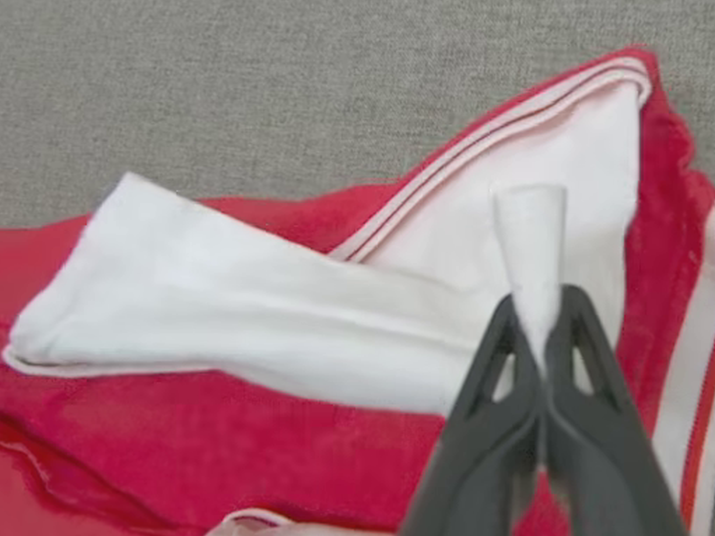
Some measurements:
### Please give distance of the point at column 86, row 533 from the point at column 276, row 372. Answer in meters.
Somewhere around 0.110 m.

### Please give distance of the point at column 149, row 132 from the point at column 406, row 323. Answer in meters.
Somewhere around 0.164 m.

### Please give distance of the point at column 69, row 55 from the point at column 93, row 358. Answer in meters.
Somewhere around 0.188 m.

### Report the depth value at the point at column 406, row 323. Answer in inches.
It's 5.5 in away.

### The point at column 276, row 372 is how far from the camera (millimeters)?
Around 149 mm.

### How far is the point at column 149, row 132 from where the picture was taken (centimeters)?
It's roughly 26.8 cm from the lens.

